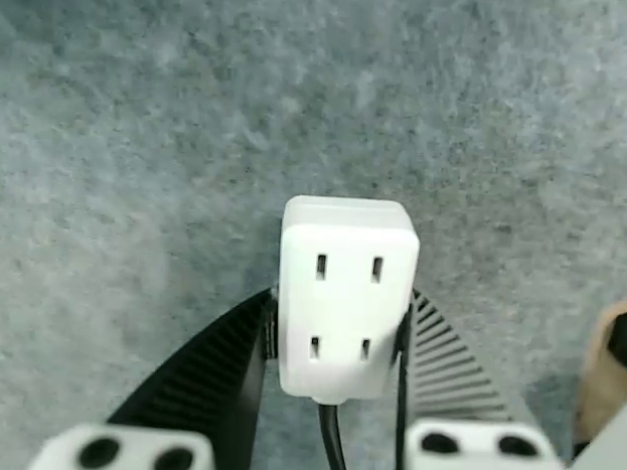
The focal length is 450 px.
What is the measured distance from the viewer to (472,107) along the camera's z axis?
0.12 meters

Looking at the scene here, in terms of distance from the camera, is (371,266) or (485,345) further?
(485,345)

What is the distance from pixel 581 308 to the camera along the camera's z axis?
140mm

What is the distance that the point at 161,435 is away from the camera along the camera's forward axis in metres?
0.07

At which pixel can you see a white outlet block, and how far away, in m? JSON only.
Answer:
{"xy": [346, 245], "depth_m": 0.106}

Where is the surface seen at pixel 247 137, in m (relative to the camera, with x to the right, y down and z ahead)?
(-0.020, -0.030, 0.139)

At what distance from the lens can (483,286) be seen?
0.470ft

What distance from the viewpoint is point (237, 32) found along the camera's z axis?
0.419ft

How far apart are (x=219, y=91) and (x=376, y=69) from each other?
4.6 centimetres

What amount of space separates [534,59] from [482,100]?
0.01 meters

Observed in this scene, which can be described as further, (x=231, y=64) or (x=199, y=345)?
(x=231, y=64)

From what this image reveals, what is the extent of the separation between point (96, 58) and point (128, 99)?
0.01 metres

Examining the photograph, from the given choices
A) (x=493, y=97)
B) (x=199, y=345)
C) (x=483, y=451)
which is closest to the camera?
(x=483, y=451)

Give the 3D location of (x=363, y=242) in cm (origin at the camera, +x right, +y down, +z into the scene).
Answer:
(1.2, 0.2, 10.6)

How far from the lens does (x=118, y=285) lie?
6.64 inches

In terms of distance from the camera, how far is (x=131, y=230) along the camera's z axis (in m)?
0.16

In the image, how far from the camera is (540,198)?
130mm

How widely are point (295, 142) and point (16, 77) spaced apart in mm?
92
